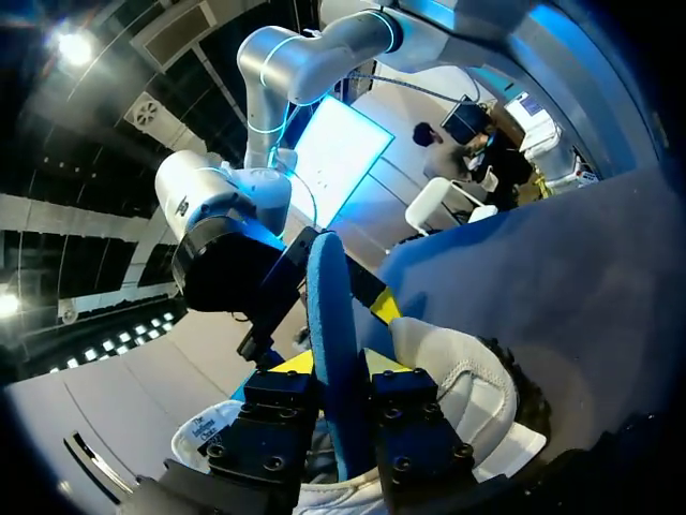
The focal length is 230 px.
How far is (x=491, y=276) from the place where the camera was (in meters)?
0.246

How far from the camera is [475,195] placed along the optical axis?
1.514m

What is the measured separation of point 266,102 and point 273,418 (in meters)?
0.463

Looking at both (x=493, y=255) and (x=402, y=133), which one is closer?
(x=493, y=255)

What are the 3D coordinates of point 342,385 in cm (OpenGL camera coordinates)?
(0.0, -5.2, -8.6)

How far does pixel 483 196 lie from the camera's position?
4.975 ft

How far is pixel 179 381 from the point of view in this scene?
1602mm

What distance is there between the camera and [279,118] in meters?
0.387

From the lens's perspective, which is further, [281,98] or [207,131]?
[207,131]

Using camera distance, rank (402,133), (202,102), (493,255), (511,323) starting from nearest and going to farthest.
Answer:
(511,323)
(493,255)
(402,133)
(202,102)

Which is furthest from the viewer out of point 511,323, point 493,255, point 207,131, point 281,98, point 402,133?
point 207,131

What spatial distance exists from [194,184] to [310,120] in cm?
173.1

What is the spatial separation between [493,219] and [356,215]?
5.868ft

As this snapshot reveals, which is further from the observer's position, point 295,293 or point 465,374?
point 295,293

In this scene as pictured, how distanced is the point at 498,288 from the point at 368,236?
74.97 inches

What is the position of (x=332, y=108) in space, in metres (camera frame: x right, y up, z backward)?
(-0.066, 1.185, -1.462)

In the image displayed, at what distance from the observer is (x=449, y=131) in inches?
76.65

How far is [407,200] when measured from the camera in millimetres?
2033

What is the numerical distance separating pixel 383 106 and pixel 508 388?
8.733 ft

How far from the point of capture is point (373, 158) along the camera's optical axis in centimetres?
158.9

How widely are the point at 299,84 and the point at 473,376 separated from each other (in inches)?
15.92

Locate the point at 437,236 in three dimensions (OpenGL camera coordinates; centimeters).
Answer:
(25.2, 6.8, -55.4)

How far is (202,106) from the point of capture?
2.667 meters
